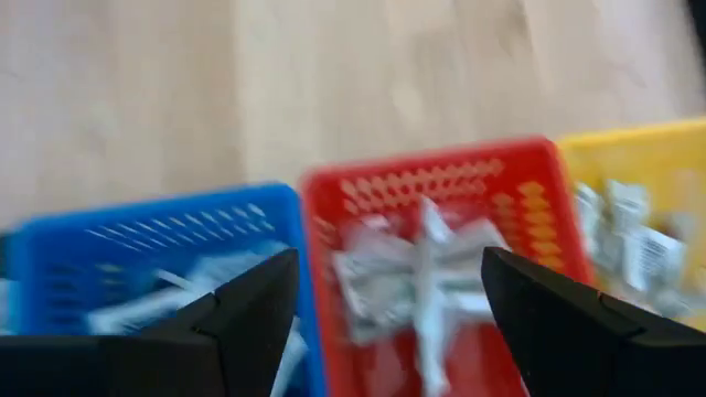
Describe the move, relative to the hand, that would put the fingertips at the red bin seen at (441, 182).
right: 0.033 m, up: 0.003 m and forward: 0.073 m
